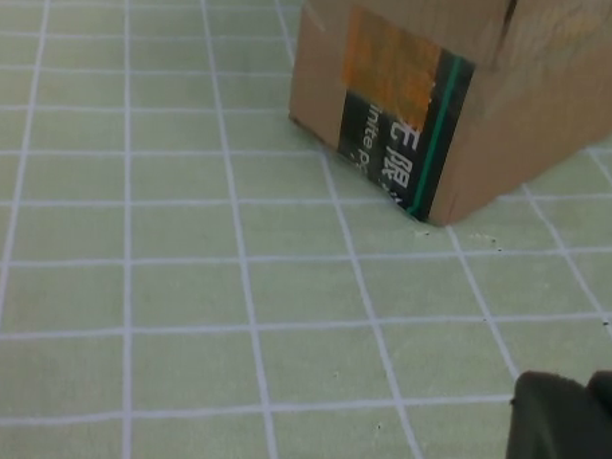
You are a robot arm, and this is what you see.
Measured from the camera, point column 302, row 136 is 0.43 m away.
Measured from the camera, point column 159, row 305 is 0.32 m away.
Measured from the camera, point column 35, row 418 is 0.28 m away.
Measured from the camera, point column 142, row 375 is 0.30 m away.
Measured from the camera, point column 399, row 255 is 0.37 m away.
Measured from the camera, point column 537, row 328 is 0.34 m away.
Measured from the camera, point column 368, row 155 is 0.40 m away.
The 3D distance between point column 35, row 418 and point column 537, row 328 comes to 0.20 m.
